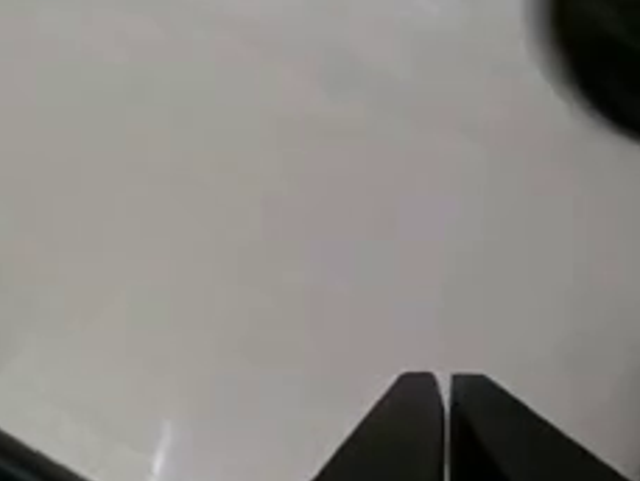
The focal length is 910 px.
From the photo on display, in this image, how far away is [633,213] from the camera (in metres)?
0.311

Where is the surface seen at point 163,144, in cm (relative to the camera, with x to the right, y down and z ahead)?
(-6.0, -3.7, 35.7)

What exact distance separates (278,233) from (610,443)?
14.8 cm

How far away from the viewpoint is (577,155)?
0.313 metres

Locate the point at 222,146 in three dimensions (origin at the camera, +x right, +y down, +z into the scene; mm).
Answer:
(-36, -35, 350)

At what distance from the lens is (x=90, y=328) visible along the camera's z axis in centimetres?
38.8

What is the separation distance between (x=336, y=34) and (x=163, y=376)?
6.27 inches

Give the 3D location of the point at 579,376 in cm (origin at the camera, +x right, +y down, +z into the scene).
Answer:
(9.6, 5.0, 33.3)

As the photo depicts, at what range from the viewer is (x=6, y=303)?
398 mm

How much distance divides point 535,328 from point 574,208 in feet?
0.156

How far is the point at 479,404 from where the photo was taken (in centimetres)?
9.4

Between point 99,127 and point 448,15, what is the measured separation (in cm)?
14.3

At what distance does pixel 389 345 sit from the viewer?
1.152 feet

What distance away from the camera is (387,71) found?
0.324 m

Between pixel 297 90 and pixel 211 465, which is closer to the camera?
pixel 297 90

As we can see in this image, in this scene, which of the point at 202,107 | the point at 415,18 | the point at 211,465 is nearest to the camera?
the point at 415,18

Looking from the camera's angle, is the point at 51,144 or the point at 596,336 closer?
the point at 596,336

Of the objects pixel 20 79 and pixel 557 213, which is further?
pixel 20 79

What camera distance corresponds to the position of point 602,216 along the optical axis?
0.315 metres

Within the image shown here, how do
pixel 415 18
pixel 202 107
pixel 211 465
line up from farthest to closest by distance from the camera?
pixel 211 465 > pixel 202 107 > pixel 415 18

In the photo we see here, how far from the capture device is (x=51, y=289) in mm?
389

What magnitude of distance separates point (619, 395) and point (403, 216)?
0.338ft

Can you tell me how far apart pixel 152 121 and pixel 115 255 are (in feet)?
0.192
